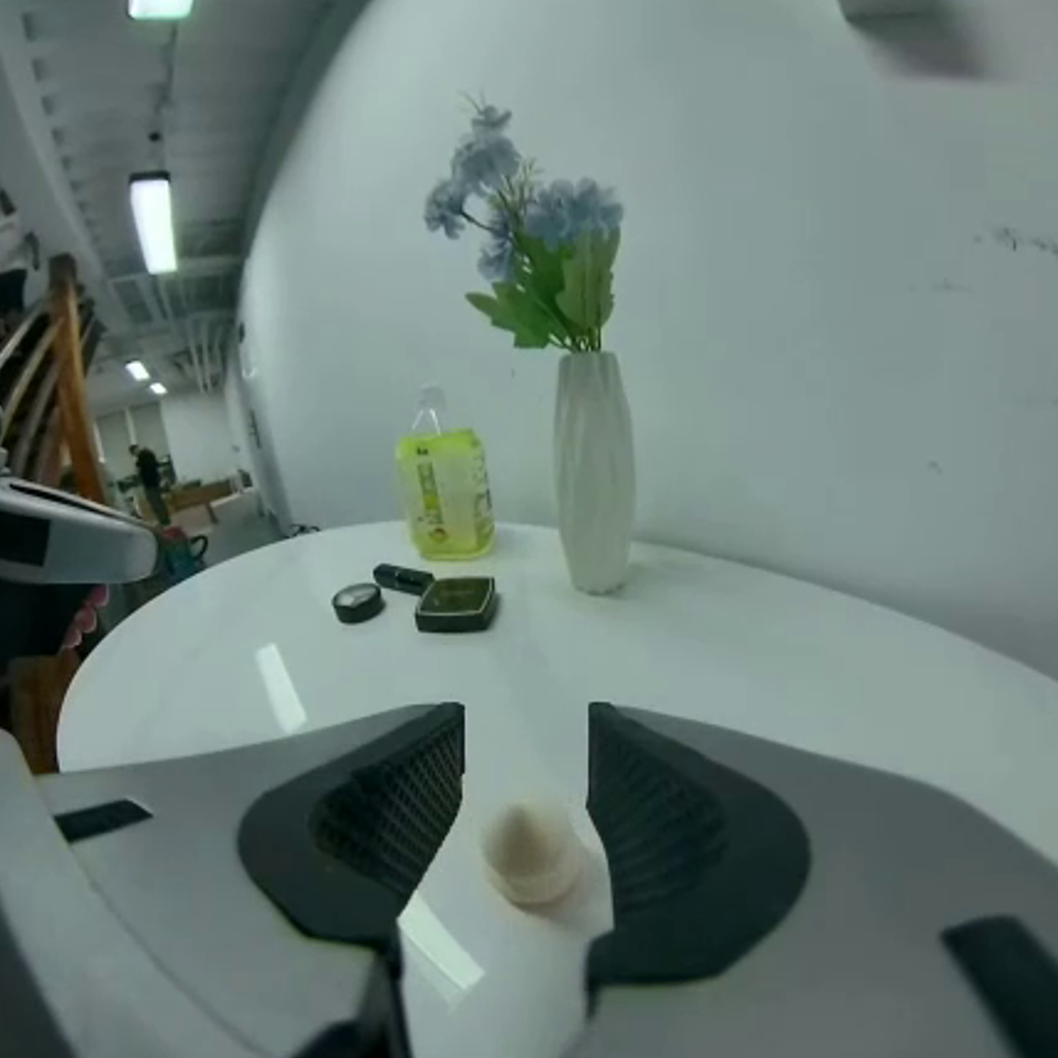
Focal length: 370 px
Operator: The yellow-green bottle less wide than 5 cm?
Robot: No
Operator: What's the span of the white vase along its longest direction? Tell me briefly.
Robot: 20.9 cm.
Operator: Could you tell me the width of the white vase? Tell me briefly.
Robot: roughly 6.4 cm
